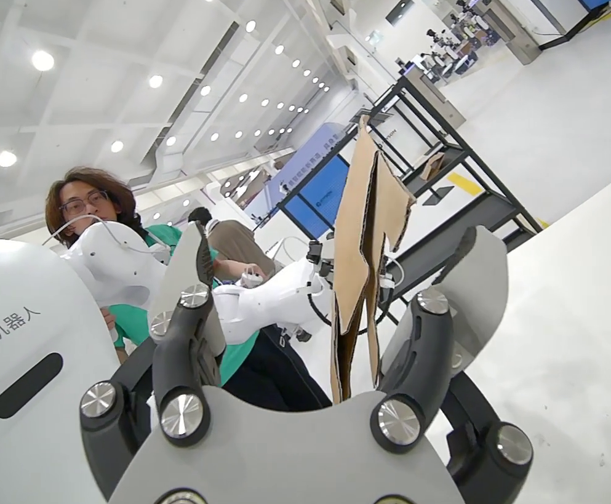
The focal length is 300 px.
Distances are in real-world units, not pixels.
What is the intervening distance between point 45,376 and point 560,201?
6.705ft

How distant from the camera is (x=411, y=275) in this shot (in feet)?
4.97

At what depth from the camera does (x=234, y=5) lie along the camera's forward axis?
155.06 inches

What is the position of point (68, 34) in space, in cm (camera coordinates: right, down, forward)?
(-244.9, -220.8, 267.0)

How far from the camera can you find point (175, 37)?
3.63 meters

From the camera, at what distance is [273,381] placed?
0.91 metres

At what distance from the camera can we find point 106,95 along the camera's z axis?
350.6 cm

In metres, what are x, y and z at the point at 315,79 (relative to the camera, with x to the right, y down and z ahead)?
(0.122, -3.526, 5.853)

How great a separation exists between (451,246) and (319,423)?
1.51 metres

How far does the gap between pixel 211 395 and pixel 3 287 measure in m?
0.33

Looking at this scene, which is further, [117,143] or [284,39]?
[284,39]

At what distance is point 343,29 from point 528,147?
184.43 inches

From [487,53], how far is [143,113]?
5446 mm

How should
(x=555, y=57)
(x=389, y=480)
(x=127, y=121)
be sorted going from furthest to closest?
(x=127, y=121), (x=555, y=57), (x=389, y=480)

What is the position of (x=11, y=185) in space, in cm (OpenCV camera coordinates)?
(-361.4, -78.7, 336.0)

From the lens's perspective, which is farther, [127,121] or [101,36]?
[127,121]

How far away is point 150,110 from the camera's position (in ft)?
13.80

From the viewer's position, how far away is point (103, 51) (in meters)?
3.07

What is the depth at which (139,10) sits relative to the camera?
9.915 ft

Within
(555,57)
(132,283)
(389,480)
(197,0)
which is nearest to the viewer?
(389,480)

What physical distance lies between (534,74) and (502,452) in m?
4.32

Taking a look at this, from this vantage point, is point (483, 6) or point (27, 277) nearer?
point (27, 277)

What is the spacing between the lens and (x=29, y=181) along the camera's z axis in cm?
352.1
